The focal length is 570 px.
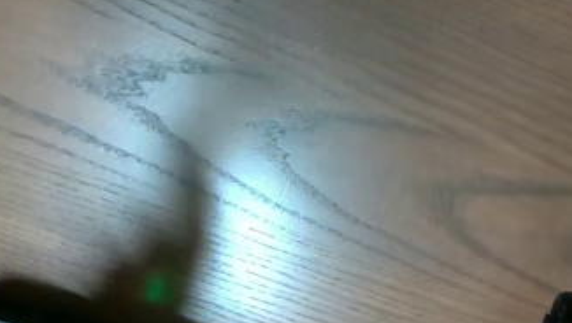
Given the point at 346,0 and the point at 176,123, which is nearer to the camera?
the point at 346,0

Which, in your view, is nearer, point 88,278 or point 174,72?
point 174,72

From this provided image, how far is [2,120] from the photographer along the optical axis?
0.331 metres

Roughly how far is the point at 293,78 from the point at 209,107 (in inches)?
2.05

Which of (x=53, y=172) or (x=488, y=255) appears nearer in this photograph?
(x=53, y=172)

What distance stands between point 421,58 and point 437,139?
0.051 m

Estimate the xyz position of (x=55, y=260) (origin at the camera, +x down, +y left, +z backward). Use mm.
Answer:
(66, 154, -376)

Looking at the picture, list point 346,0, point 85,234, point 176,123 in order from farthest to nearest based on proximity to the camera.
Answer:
point 85,234
point 176,123
point 346,0

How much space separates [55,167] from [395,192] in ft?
0.689

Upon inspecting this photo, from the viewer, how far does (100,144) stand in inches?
13.34

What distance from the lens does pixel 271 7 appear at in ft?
0.998

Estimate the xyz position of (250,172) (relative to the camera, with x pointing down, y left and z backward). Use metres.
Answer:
(0.007, 0.023, -0.349)

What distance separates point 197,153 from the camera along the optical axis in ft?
1.123

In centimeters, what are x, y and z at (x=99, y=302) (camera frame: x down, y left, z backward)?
(9.7, 12.9, -39.2)

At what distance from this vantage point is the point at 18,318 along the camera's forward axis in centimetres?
37.6

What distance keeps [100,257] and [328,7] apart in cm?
21.7

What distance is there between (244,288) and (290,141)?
112 millimetres

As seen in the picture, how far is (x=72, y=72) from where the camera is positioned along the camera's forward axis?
318mm

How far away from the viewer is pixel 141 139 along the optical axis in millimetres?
338

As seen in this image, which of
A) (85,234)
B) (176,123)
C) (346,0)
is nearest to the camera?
(346,0)

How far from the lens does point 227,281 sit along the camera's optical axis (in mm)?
384

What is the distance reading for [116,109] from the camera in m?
0.329
